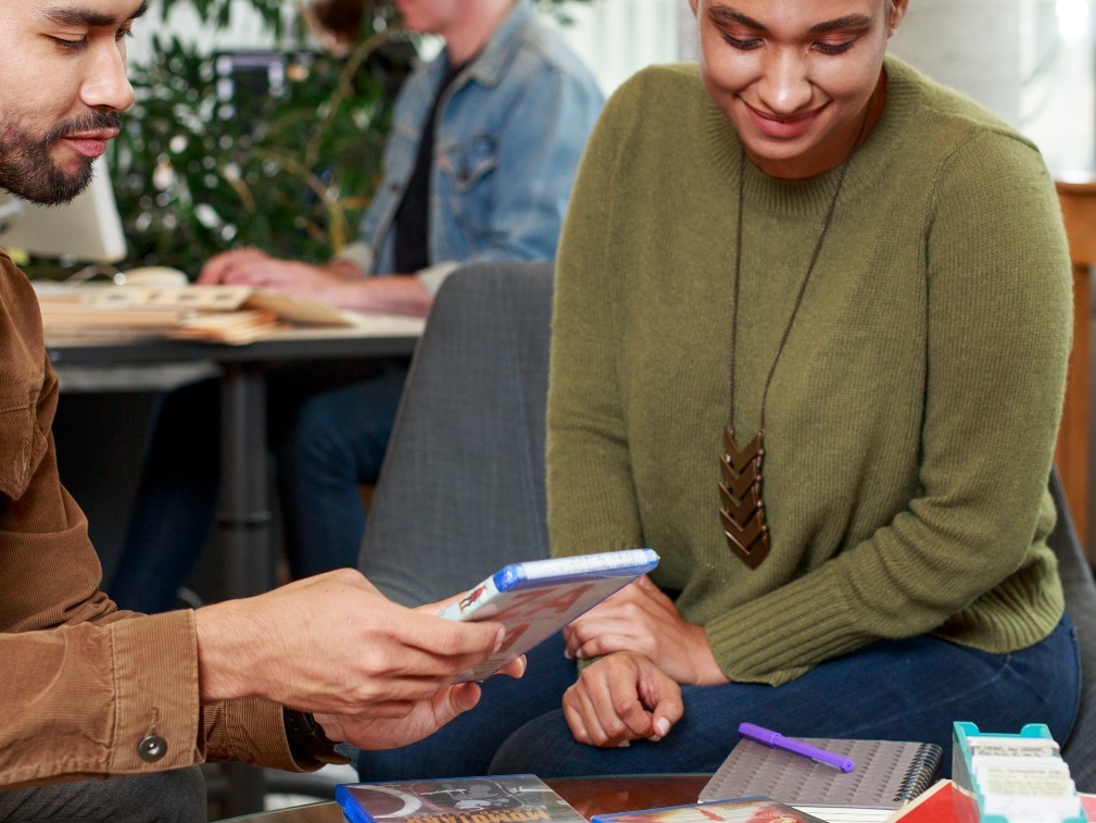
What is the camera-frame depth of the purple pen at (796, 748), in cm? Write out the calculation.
Edge pixels: (738, 726), (853, 767)
Real size across the line of sight ≈ 8.7 cm
Size in the image = √((853 − 738)² + (767 − 726)²) = 122 px
Focal length ≈ 1940 px
Depth = focal length × real size / size in the image = 1940 × 8.7 / 122 = 138.3 cm
